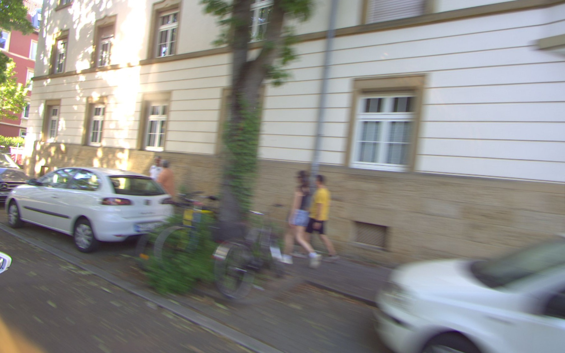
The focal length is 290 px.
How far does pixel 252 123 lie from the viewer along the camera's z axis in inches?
174

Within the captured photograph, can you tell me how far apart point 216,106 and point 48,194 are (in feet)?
15.3

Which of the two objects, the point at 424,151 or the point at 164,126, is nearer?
the point at 424,151

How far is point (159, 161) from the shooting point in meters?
9.22

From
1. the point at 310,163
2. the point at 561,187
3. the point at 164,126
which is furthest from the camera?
the point at 164,126

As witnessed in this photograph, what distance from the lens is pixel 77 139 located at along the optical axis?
1251 cm

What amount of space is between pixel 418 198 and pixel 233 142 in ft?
12.6

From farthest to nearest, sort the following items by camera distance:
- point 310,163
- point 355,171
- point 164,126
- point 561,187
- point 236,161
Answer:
point 164,126, point 310,163, point 355,171, point 561,187, point 236,161

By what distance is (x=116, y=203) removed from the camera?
5.05 metres

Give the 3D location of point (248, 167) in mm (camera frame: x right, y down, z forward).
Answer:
(-543, -246, 4476)

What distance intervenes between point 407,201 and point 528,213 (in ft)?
6.28

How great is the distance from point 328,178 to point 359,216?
1.08m

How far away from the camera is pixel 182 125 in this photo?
9342 millimetres

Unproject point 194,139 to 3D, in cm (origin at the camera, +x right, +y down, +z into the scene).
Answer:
(-278, -134, 905)

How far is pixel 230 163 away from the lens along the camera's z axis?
448 centimetres

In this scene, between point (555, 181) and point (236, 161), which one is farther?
point (555, 181)

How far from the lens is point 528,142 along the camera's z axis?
16.6 ft

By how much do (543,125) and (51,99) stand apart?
18.3 m

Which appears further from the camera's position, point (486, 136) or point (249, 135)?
point (486, 136)

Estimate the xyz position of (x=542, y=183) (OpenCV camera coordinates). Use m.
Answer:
(4.37, -0.01, 4.91)

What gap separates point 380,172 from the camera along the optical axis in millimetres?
6183

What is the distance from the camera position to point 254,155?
4.54m

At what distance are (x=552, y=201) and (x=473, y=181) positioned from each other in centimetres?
115
